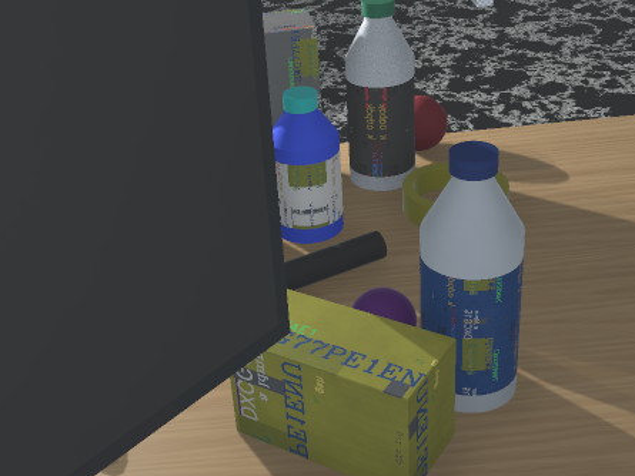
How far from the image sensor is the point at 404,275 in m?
0.817

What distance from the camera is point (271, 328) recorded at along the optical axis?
50.8 centimetres

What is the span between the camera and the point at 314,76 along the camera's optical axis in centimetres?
89.0

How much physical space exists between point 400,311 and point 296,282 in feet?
0.393

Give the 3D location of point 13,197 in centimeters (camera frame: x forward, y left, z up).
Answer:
(35.6, 11.4, 1.5)

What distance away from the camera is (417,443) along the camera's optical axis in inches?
23.28

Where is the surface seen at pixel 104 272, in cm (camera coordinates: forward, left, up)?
(40.4, 9.0, -1.5)

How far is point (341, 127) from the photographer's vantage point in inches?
115.96

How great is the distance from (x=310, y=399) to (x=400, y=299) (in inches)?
5.20

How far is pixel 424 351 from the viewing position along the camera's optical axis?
0.599 metres

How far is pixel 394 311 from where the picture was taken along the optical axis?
69.9cm

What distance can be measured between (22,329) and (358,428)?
0.271m

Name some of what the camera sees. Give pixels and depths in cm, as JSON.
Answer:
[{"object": "bottle", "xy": [307, 170], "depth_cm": 83.2}, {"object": "box", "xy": [353, 394], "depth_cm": 58.3}]

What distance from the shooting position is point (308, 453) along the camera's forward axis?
63.2 centimetres
